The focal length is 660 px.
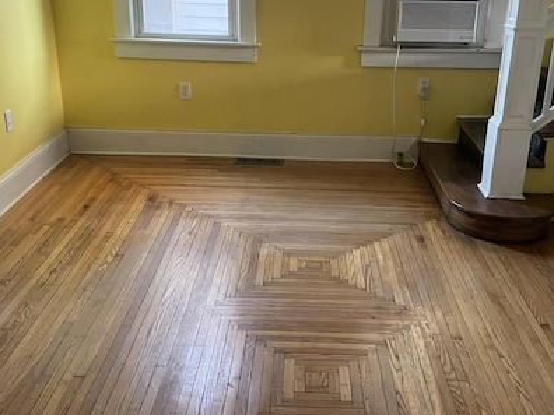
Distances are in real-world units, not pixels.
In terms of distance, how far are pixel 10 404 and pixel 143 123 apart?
8.92ft

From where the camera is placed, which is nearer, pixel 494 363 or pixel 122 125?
pixel 494 363

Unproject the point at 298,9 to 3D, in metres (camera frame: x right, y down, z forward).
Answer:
(0.14, -1.28, 4.29)

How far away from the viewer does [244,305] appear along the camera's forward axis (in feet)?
9.22

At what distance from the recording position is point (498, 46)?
4.28 meters

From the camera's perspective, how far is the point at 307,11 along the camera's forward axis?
4286 mm

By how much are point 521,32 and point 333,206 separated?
4.53 ft

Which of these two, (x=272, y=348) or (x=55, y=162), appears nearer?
(x=272, y=348)

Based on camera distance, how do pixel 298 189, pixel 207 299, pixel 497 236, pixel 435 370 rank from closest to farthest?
pixel 435 370 → pixel 207 299 → pixel 497 236 → pixel 298 189

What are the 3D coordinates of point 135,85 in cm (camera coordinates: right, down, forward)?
(-95, -82, 452)

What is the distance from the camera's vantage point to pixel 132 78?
4510 mm

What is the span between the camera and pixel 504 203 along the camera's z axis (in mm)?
3498

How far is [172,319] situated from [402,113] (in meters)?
2.45

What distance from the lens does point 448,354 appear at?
2480 millimetres

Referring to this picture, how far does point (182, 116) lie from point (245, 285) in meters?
1.95

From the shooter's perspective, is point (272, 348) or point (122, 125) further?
point (122, 125)

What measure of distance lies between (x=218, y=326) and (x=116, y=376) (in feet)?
1.54

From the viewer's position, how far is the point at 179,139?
463 centimetres

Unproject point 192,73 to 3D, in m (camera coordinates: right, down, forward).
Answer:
(-0.56, -0.90, 4.48)

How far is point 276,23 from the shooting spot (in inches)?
170

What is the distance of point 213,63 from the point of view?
4442 millimetres

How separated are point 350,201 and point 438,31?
1.28m

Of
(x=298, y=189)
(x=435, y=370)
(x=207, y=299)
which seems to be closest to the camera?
(x=435, y=370)
